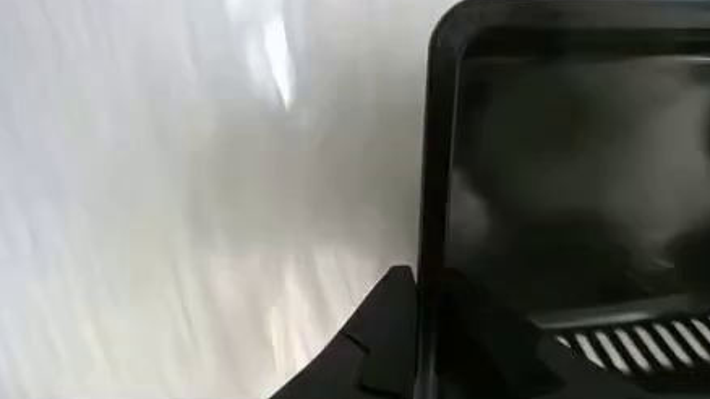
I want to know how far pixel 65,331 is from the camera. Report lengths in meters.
It's about 0.176 m away.

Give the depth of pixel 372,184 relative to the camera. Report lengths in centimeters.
The depth is 16.3 cm.

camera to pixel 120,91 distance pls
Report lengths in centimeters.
About 15.9 cm from the camera.

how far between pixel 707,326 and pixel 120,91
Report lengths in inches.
That's roughly 7.7 in.

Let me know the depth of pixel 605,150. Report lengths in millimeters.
Pixel 605,150 sits about 155 mm away.

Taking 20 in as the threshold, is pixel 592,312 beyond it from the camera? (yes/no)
No

